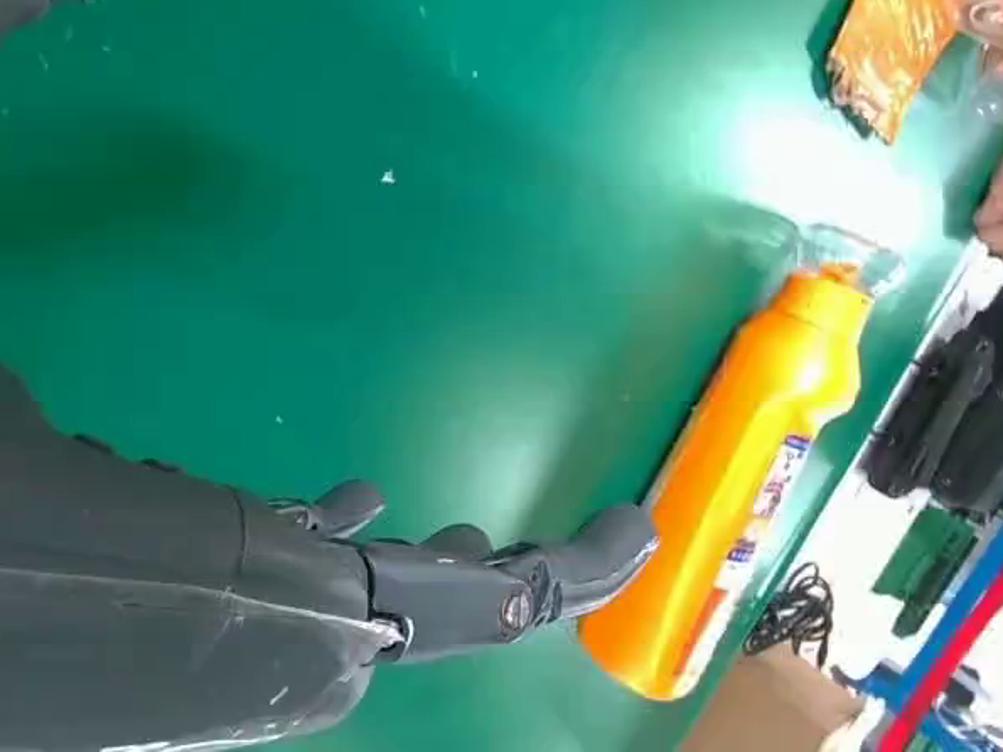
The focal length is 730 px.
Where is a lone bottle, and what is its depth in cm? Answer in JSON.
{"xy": [742, 467], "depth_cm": 41.7}
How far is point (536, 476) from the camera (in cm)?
38.5
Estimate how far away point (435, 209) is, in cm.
26.5
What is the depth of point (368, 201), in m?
0.244
